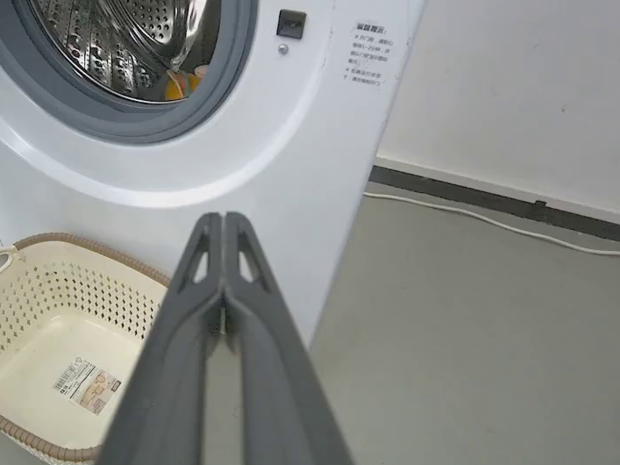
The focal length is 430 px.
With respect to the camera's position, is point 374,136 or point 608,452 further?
point 608,452

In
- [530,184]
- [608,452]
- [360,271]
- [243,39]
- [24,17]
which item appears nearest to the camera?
[243,39]

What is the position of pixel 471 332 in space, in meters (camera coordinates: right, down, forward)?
(0.257, 0.161, 0.786)

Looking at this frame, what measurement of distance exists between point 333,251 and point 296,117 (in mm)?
157

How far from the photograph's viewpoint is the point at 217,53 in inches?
15.02

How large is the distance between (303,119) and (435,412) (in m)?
0.481

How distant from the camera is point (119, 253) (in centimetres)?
56.0

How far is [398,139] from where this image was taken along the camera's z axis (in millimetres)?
970

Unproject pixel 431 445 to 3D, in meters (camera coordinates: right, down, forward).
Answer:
(0.156, 0.281, 0.632)

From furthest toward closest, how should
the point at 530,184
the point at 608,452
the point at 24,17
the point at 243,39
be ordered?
the point at 530,184, the point at 608,452, the point at 24,17, the point at 243,39

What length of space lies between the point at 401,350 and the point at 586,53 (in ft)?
1.942

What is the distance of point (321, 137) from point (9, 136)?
0.413m

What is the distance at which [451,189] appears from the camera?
40.04 inches

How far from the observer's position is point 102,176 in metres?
0.510

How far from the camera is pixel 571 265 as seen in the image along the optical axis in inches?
37.59

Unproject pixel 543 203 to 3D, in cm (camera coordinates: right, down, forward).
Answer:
(46.7, -6.3, 98.8)

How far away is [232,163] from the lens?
1.501 ft

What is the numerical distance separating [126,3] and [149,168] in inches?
17.48

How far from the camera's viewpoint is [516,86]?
859 mm

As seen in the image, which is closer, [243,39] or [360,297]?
[243,39]

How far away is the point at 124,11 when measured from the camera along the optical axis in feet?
2.376

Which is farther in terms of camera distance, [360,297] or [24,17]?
[360,297]

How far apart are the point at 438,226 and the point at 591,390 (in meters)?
0.372
